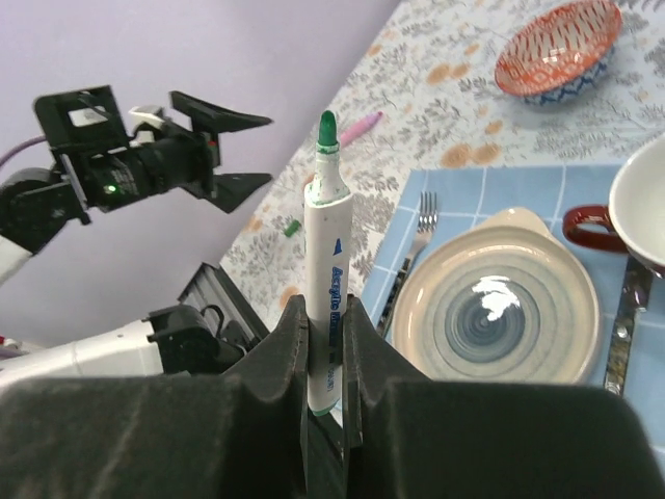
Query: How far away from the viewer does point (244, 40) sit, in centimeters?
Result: 72.0 cm or so.
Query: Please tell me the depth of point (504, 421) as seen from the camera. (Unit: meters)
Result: Close to 0.032 m.
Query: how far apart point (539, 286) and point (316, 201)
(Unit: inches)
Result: Around 12.3 in.
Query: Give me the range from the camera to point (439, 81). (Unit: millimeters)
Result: It's about 602 mm away.
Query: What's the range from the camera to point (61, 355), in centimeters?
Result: The camera is 45.3 cm from point (61, 355).
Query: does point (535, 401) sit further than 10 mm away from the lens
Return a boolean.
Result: True
